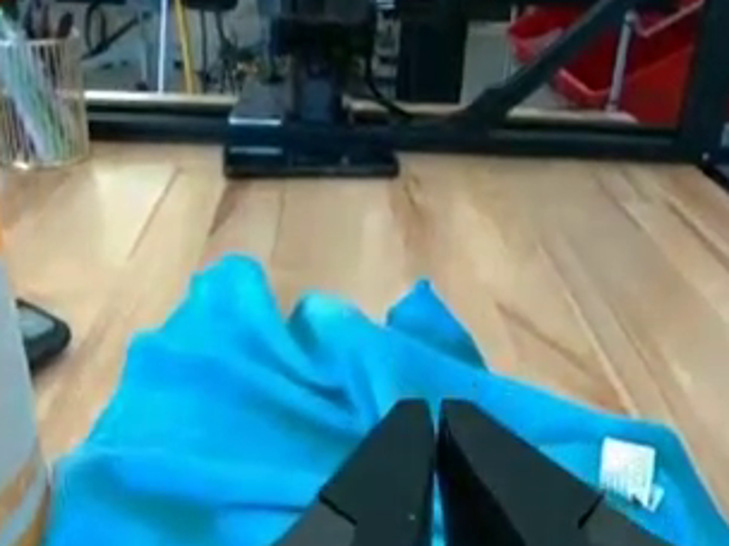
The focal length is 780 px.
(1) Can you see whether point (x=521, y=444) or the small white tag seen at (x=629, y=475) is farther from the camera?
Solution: the small white tag seen at (x=629, y=475)
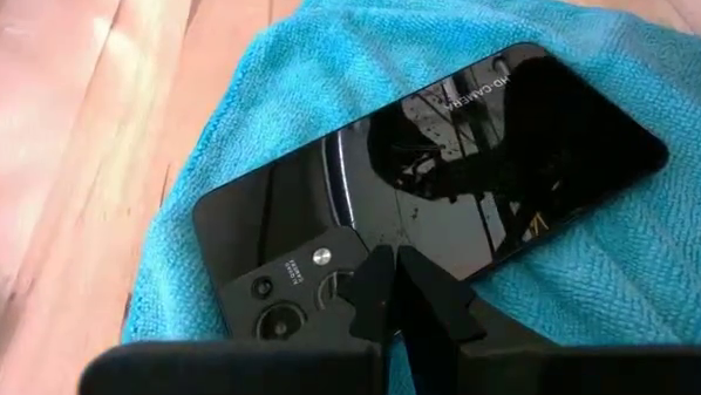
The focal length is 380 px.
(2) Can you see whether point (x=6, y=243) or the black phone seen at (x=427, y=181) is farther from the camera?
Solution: point (x=6, y=243)
